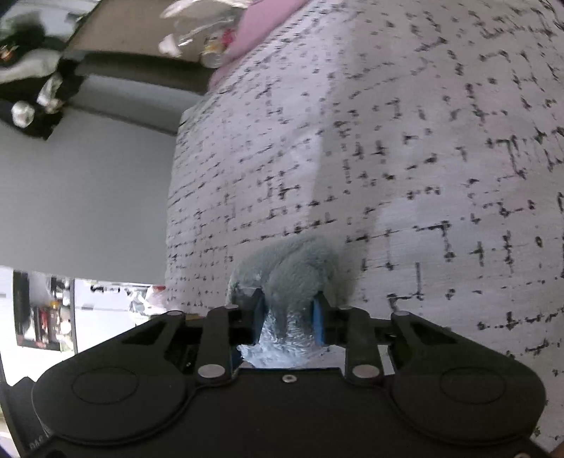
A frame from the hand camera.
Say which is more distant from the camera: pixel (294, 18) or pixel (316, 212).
I think pixel (294, 18).

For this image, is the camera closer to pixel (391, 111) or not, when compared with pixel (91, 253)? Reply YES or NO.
YES

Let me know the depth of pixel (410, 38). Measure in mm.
Pixel (410, 38) sits about 159 mm away.

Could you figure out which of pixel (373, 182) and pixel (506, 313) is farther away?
Pixel (373, 182), it's more distant.

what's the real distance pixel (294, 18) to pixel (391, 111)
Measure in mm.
Around 239 mm, point to point.

